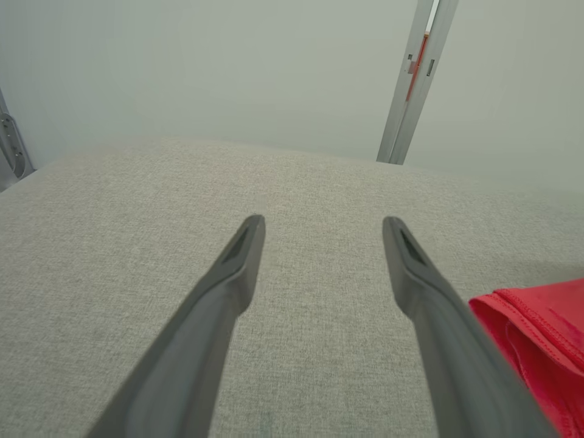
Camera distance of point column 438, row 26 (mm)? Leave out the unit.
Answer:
571
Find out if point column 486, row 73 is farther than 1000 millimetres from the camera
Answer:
No
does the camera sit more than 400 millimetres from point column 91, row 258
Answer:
No
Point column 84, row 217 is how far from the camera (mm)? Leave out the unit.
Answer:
284
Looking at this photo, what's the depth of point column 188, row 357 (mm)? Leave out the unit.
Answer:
63
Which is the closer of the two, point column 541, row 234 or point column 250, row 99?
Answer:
point column 541, row 234
